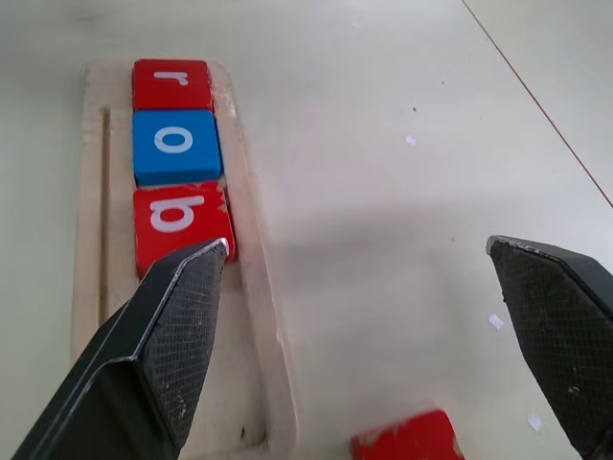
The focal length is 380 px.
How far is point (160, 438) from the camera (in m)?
0.065
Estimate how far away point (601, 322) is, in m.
0.063
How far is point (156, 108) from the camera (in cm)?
15.2
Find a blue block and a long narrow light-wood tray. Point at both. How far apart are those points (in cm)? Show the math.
Blue block: pixel (175, 144), depth ≈ 14.4 cm
Long narrow light-wood tray: pixel (245, 416), depth ≈ 10.8 cm
Offset across the image ≈ 9.3 cm
Depth offset = 14.4 - 10.8 = 3.6 cm
Straight-line distance = √(offset across the image² + depth offset²) = √(9.3² + 3.6²) = 10.0 cm
